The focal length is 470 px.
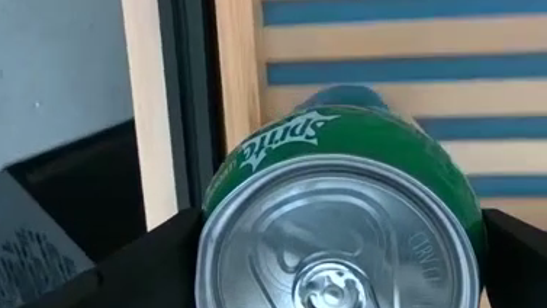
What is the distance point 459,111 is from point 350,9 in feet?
0.204

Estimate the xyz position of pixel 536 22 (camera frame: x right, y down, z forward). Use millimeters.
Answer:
(104, -52, 179)

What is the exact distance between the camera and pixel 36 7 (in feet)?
3.632

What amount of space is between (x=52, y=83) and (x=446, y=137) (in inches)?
44.83

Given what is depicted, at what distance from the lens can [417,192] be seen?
8.2 cm

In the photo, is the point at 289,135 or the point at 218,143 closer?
the point at 289,135

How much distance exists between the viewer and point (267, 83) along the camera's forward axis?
0.668ft

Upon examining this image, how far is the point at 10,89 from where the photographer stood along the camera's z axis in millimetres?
1180

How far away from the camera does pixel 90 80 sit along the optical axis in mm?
1128

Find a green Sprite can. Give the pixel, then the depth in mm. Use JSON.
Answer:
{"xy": [338, 176], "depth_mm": 83}

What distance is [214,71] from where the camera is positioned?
0.207 m

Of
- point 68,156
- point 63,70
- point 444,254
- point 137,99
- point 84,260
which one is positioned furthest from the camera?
point 63,70

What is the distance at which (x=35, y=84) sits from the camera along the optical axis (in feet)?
3.811

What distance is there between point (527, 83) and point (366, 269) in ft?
0.460

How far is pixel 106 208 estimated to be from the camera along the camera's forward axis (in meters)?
0.647

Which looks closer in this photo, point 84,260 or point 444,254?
point 444,254

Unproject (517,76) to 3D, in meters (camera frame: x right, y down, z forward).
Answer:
(0.100, -0.032, 0.186)

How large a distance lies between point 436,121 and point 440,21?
41mm
